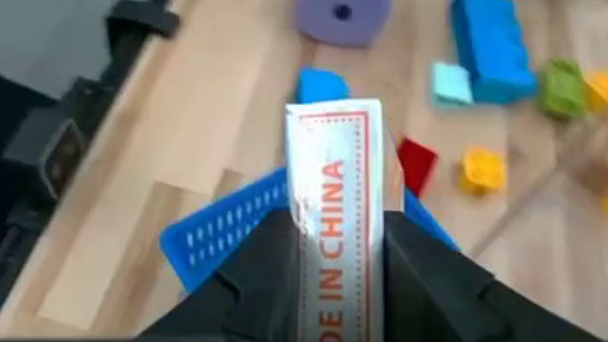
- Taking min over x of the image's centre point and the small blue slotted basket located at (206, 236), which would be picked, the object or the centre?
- The object
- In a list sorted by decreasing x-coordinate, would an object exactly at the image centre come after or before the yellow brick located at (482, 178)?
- After
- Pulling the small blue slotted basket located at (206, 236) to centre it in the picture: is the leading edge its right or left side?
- Right
